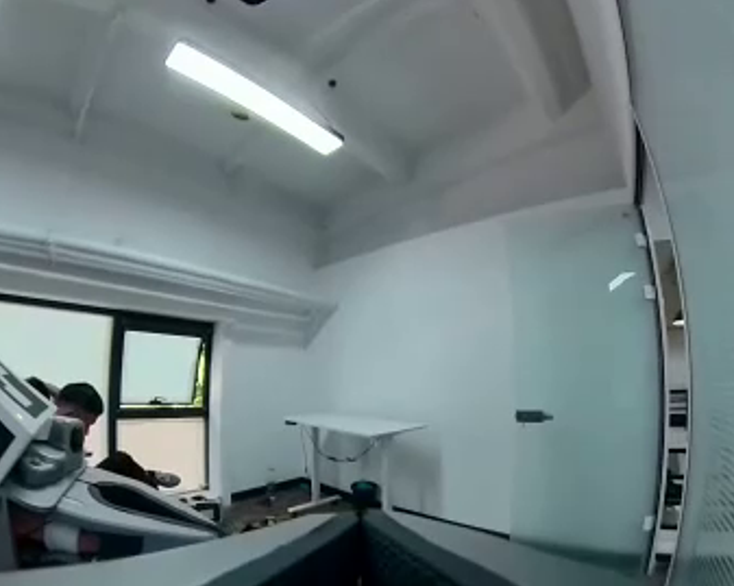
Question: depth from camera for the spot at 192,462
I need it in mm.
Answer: approximately 2594 mm

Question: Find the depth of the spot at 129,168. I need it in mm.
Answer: approximately 2296 mm

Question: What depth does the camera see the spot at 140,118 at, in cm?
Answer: approximately 228 cm

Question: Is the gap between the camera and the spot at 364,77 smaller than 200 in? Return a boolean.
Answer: true

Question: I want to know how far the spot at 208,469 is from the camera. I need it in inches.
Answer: approximately 105 in

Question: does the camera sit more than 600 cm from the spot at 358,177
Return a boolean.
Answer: false

